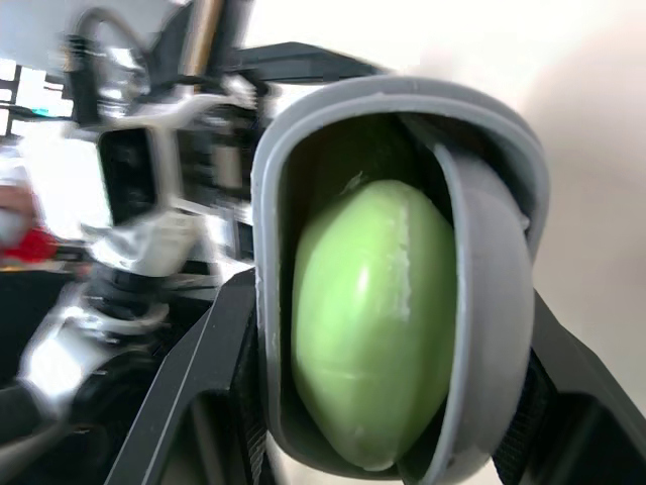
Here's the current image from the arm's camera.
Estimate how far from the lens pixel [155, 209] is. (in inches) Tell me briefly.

Along the camera's viewing axis, pixel [155, 209] is 7.1 in out.

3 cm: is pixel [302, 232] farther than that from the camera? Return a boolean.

true

